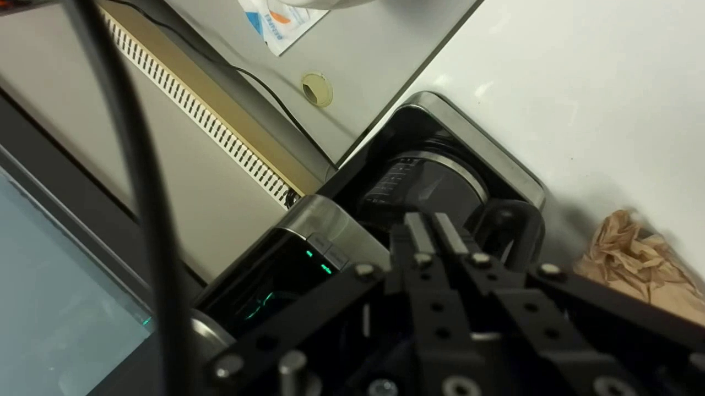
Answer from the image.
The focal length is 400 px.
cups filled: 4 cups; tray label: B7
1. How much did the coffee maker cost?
I can't tell its price from the photo.
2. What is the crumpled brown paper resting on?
The white surface
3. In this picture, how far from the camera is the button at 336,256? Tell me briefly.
It's about 11.3 in away.
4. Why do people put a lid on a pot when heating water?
A lid keeps heat in, so the water boils sooner.
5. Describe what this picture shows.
A black and silver coffee maker with a dark carafe sits beside a white surface with crumpled brown paper on it, with a black gripper in the foreground.
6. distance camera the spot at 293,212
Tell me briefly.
Close to 12.2 in.
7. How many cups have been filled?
4 cups
